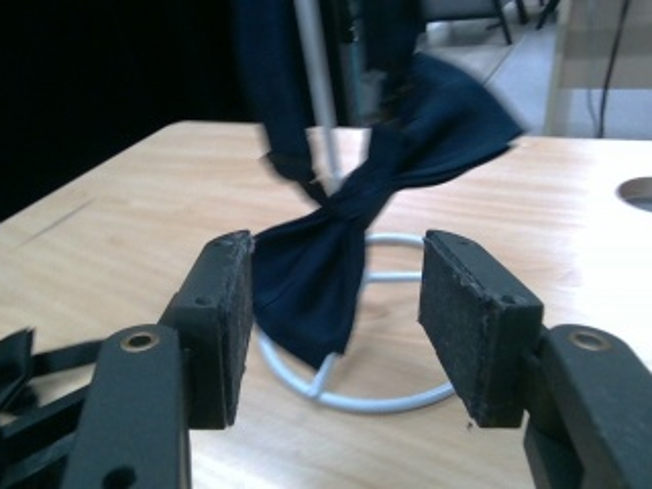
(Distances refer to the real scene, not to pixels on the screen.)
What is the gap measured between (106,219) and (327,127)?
30.1cm

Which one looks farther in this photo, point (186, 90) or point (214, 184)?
point (186, 90)

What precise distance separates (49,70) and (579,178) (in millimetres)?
1164

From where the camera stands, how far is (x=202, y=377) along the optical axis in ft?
0.244

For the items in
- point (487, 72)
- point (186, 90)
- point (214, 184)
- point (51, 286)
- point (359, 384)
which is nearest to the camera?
point (359, 384)

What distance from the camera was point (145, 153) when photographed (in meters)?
0.536

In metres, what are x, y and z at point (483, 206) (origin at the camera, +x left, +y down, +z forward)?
(-0.115, -0.028, 0.329)

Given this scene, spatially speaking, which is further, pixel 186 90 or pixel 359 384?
pixel 186 90

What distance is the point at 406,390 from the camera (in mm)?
214

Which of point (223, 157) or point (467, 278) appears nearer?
point (467, 278)

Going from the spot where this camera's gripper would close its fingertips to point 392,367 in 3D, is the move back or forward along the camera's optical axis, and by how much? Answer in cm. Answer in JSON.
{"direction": "forward", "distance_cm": 11.3}

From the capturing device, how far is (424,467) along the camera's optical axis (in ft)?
0.600

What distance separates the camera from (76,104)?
3.623 ft

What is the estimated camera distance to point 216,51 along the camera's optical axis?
1.319 metres

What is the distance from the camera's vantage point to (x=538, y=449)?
70 millimetres

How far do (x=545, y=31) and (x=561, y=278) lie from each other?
3.271 metres

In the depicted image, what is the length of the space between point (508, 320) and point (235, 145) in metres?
0.469

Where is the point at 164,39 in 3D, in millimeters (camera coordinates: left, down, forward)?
(492, -622, 1312)

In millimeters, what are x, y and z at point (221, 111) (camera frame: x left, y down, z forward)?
(341, -433, 1417)

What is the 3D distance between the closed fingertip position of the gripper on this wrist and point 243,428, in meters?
0.133

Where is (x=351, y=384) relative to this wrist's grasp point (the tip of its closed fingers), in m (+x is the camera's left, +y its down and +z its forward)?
(-0.010, 0.063, 0.108)

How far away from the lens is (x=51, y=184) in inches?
42.72

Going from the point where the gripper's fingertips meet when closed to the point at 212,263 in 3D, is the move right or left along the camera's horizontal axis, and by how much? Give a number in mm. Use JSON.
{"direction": "left", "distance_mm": 25}

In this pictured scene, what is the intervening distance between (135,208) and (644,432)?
427mm

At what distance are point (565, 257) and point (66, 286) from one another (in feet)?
1.143

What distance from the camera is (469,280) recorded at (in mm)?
82

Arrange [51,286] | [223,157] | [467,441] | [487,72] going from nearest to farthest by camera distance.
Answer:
[467,441], [51,286], [223,157], [487,72]
